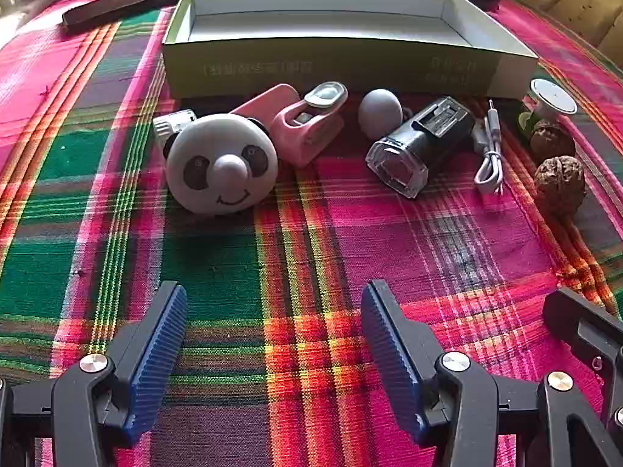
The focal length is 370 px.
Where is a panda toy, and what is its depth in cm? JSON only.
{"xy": [222, 163], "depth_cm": 13.6}
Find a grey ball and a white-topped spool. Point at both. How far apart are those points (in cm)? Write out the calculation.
Grey ball: at (379, 112), depth ≈ 16.7 cm
White-topped spool: at (549, 98), depth ≈ 16.7 cm
Difference in the image plane ≈ 11.0 cm
Depth difference = 16.7 - 16.7 = 0.0 cm
Straight-line distance = √(difference in the image plane² + depth difference²) = √(11.0² + 0.0²) = 11.0 cm
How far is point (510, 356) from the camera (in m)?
0.104
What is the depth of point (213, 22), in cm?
28.7
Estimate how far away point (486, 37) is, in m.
0.245
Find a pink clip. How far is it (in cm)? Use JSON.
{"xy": [304, 121], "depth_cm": 16.4}
